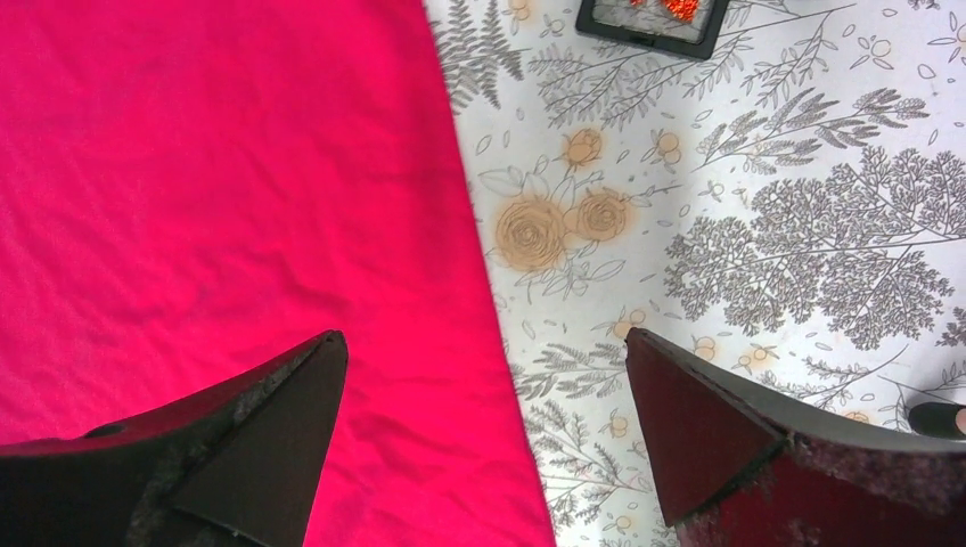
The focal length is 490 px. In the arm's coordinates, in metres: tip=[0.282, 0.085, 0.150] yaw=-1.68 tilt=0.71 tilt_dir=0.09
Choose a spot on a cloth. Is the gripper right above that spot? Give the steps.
Cloth: at (236, 215)
Spot straight below the gripper: (529, 265)
Offset right in the picture ~ -0.184 m
Offset up in the picture ~ 0.029 m
Picture right, in the arm's axes = (cos(yaw), sin(yaw)) = (cos(-1.68), sin(-1.68)) = (-0.109, -0.994)
Picture up, in the arm's axes = (-sin(yaw), cos(yaw)) = (0.994, -0.109)
Move = offset right * picture right + offset up * picture up = -0.184 * (-0.109, -0.994) + 0.029 * (0.994, -0.109) = (0.049, 0.180) m
New position = tip + move = (0.282, 0.085) + (0.049, 0.180) = (0.331, 0.265) m
Length of the move = sqrt(0.049**2 + 0.180**2) = 0.187 m
Lined up (within 0.02 m)? 0.187 >= 0.02, so no
